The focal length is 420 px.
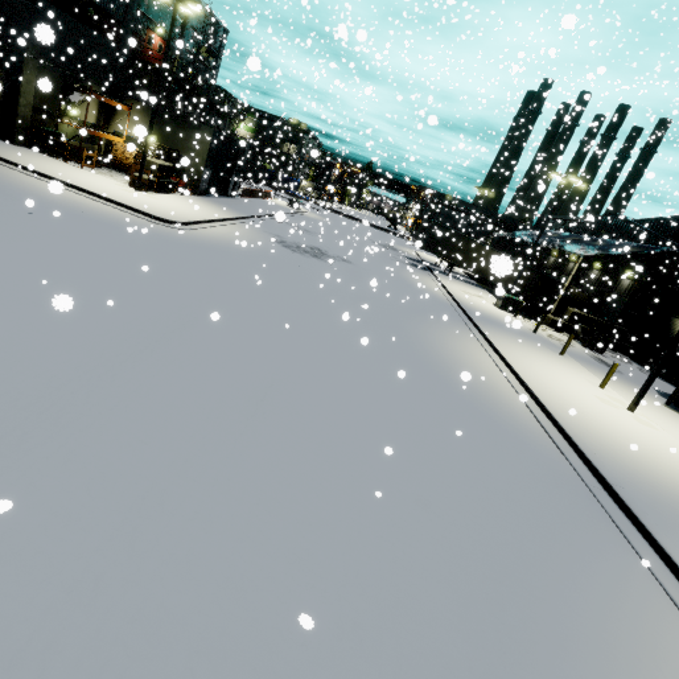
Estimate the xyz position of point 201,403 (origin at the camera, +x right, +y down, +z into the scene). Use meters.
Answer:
(-2.40, 1.10, 7.19)

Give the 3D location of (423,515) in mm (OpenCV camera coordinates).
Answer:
(1261, 2702, 6816)

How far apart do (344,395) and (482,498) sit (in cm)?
334

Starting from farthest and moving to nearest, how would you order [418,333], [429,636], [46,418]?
[418,333]
[46,418]
[429,636]

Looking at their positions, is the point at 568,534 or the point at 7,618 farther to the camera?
the point at 568,534

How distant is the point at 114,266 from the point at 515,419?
39.8 feet

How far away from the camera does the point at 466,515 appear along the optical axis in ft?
23.9

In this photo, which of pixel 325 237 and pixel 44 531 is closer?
pixel 44 531

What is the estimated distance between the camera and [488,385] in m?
14.3

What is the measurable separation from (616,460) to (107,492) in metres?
11.8

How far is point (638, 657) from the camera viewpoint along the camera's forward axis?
5.94 metres

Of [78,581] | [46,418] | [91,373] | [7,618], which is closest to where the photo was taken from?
[7,618]

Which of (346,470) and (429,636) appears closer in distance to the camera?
(429,636)

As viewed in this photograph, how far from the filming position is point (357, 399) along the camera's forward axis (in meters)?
9.65

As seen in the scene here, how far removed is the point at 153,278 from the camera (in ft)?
39.0

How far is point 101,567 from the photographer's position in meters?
4.07

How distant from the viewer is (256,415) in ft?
24.7

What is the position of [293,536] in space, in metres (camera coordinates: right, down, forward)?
(-0.59, 2.46, 5.41)

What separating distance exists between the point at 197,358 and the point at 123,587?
5029 millimetres

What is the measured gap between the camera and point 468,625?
5284 millimetres

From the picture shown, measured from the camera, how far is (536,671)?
5.10 metres

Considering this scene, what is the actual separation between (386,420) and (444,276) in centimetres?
3139

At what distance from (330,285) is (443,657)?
15.9 meters
